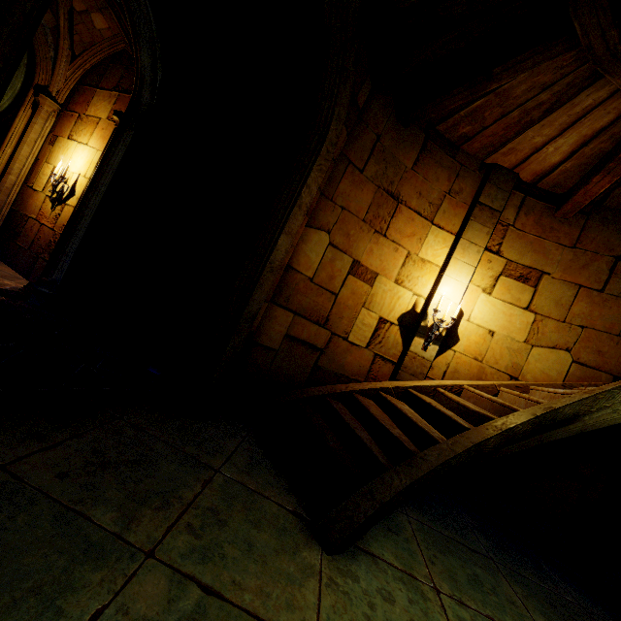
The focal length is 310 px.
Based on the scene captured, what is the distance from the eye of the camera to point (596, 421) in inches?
118

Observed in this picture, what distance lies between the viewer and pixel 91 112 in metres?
6.66

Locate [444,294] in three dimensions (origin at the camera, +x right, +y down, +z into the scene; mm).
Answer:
(2396, -285, 5535)

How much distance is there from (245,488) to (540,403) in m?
3.35

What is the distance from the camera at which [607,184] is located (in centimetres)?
444

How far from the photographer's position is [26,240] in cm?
661

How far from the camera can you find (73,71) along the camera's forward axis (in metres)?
7.07

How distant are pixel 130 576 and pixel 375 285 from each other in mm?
4727

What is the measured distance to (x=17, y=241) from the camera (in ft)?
22.0

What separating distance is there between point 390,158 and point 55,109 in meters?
7.63

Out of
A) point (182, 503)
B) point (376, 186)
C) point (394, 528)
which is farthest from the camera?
point (376, 186)

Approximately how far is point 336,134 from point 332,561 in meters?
4.83

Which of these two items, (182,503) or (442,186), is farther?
(442,186)

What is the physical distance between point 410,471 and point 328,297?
289 centimetres

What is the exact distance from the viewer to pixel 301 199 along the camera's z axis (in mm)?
4215

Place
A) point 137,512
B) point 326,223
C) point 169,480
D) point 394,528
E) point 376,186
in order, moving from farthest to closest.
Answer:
point 376,186 → point 326,223 → point 394,528 → point 169,480 → point 137,512

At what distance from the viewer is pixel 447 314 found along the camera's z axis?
5.52 metres

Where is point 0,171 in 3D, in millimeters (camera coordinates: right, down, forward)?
(-6977, -3134, 6988)

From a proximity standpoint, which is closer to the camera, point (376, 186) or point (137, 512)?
point (137, 512)

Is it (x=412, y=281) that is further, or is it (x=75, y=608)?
(x=412, y=281)

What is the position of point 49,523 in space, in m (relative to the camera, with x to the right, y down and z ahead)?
(-1.50, 1.23, 1.79)

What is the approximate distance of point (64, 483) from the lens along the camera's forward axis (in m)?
2.09

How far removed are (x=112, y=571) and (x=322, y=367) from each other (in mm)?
3906
